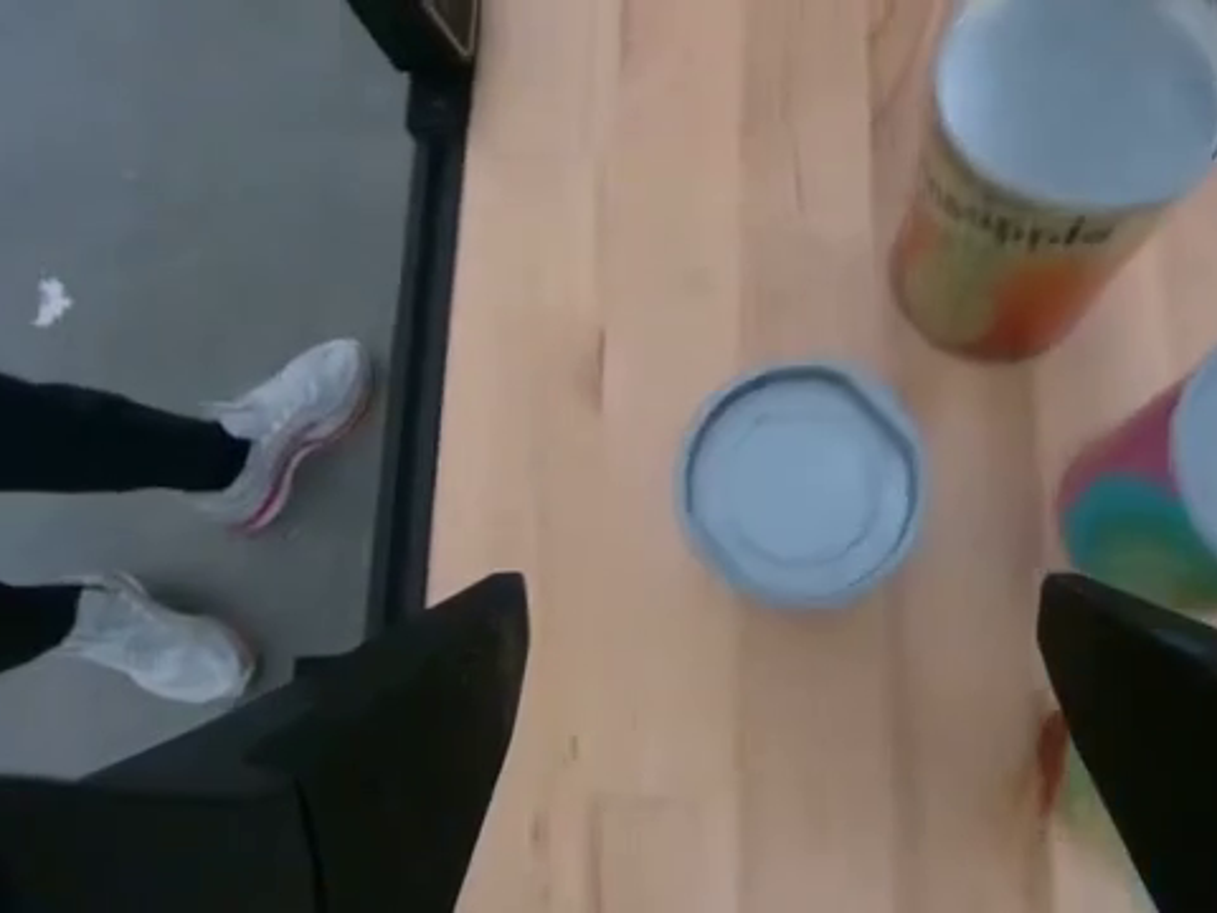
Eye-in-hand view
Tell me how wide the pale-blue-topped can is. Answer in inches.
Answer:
2.4 in
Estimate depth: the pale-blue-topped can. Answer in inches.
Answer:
8.2 in
